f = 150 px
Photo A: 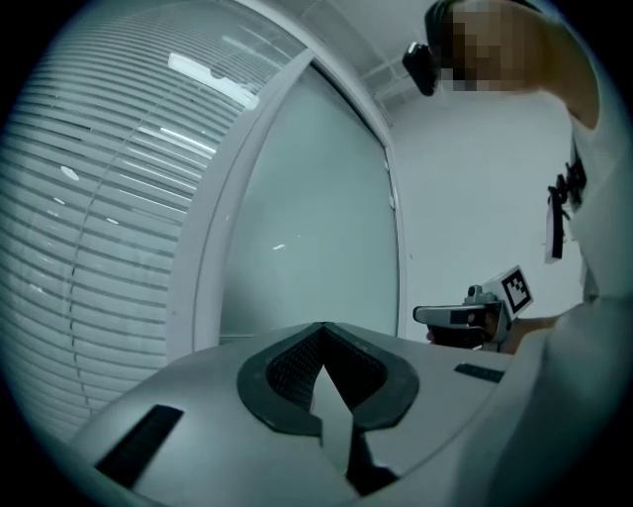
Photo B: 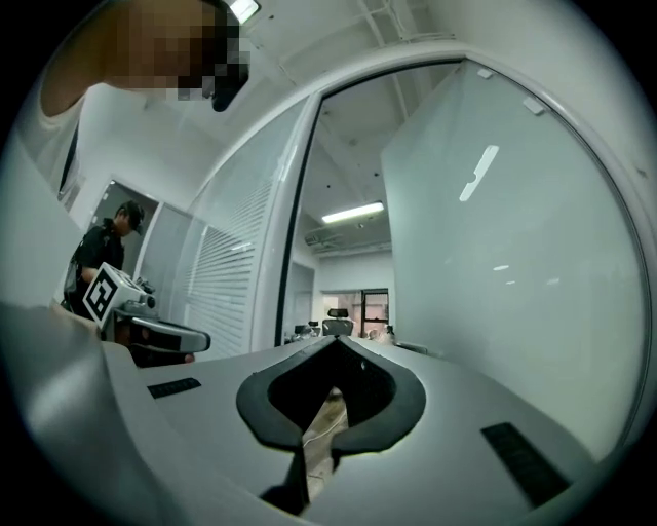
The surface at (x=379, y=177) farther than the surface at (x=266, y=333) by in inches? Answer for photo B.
78.5 inches.
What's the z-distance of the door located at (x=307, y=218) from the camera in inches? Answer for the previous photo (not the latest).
17.4 inches.
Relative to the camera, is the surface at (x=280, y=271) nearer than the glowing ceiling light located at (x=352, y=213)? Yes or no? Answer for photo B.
Yes.
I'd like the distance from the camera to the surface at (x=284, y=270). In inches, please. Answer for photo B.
15.6 inches.
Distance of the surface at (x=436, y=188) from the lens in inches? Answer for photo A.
37.7 inches.
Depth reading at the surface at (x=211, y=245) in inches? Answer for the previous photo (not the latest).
6.9 inches.
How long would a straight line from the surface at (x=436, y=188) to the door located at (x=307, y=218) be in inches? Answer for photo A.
46.4 inches.
